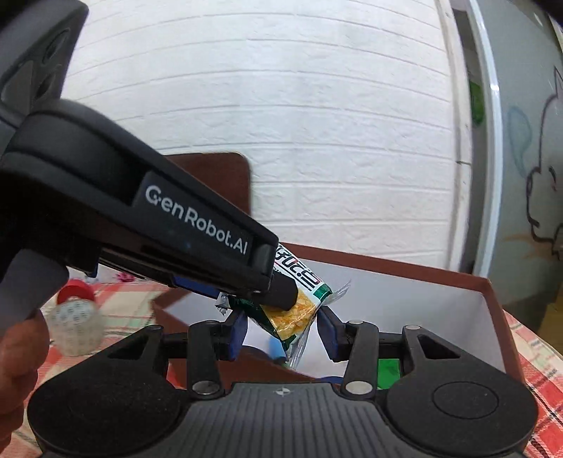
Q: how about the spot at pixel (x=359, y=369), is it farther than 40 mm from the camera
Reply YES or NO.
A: YES
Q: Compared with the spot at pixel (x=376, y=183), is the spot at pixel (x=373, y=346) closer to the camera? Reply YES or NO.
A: YES
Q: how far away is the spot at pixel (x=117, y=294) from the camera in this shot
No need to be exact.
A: 386 mm
